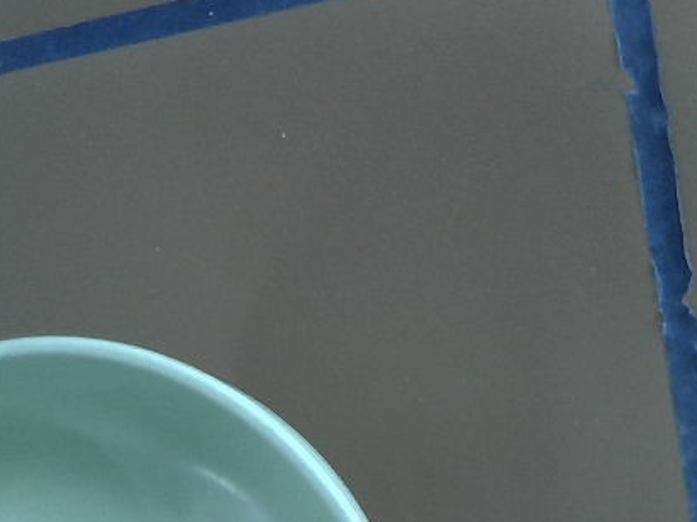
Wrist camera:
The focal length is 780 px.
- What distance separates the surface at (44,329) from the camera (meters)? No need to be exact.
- That's 0.24 meters.
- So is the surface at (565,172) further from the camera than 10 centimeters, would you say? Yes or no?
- yes
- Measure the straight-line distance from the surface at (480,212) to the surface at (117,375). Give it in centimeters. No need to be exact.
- Estimated: 10 centimeters.
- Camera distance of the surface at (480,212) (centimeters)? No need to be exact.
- The camera is 22 centimeters from the surface at (480,212).
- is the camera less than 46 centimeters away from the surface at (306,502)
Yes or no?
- yes
